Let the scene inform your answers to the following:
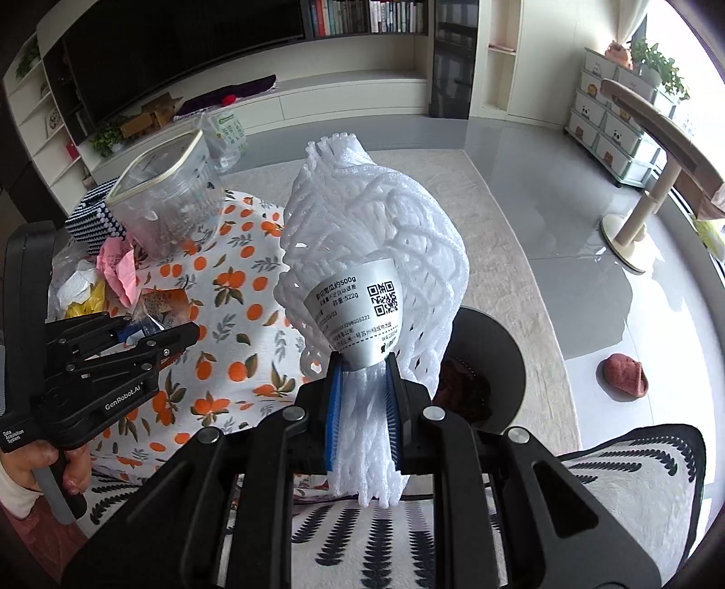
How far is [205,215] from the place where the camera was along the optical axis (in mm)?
338

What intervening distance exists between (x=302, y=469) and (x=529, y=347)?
0.748 metres

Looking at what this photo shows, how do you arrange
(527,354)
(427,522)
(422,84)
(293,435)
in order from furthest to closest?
(422,84) > (527,354) > (427,522) > (293,435)

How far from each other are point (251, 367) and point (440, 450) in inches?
9.68

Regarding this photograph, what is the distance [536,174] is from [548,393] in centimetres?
106.2

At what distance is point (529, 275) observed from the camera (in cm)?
76.5

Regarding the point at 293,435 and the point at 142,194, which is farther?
the point at 142,194

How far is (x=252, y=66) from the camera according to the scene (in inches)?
52.45

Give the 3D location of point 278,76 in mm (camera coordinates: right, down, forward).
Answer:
(-572, -1482, 1441)

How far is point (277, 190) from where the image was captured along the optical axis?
3.504 feet

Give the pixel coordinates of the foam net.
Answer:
(376,272)

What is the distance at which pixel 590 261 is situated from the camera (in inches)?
31.19

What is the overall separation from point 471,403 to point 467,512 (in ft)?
1.746

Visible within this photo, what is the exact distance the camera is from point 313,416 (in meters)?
0.077

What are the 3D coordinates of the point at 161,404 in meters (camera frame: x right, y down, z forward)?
(-0.225, 0.127, 0.235)

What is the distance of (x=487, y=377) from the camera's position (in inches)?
19.64

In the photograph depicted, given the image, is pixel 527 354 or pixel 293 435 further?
pixel 527 354

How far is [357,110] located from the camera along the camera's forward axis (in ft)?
4.725
